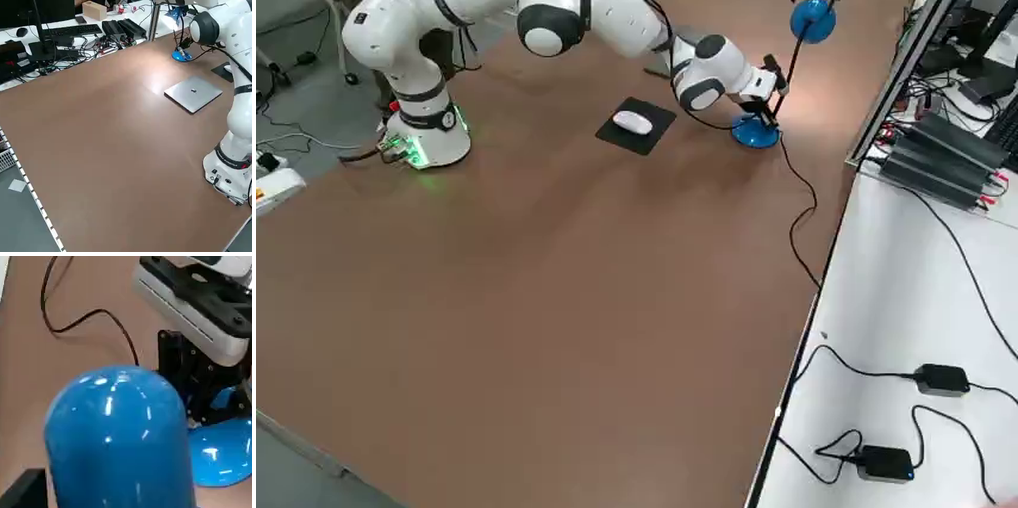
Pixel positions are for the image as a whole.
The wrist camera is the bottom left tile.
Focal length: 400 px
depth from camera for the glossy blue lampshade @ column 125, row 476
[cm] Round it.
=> About 13 centimetres
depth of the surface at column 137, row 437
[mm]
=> About 131 millimetres
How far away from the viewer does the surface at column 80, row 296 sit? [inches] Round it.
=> About 23 inches
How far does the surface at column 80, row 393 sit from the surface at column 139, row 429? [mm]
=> About 25 millimetres
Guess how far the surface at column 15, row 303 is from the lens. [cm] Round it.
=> About 61 centimetres
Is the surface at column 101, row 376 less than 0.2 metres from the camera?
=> Yes
